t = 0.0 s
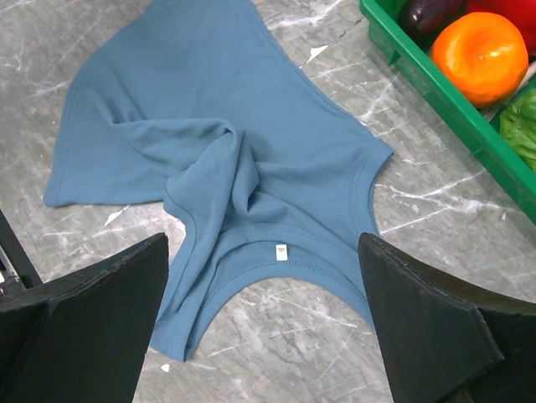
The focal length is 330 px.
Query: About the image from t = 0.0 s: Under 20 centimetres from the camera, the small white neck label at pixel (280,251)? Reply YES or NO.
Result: NO
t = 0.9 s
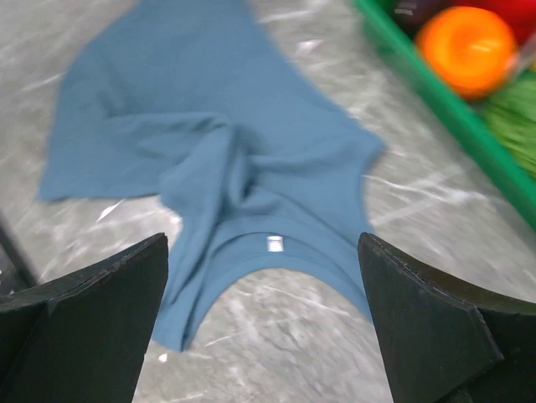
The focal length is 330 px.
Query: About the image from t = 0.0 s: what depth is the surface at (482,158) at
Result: About 32.3 centimetres.
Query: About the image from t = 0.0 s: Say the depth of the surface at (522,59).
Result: Looks like 28.3 centimetres.
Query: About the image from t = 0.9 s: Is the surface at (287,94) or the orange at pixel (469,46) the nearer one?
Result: The orange at pixel (469,46), by the look of it.
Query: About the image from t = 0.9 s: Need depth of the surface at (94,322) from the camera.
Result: Roughly 8.9 centimetres.
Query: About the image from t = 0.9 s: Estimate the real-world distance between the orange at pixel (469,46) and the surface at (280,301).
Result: That's roughly 30.8 centimetres.
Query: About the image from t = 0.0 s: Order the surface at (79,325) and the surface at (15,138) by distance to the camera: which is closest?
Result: It's the surface at (79,325).
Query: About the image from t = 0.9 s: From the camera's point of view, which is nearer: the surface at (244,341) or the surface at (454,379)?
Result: Looks like the surface at (454,379).
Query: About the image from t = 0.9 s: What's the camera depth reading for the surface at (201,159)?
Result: About 33.1 centimetres from the camera.
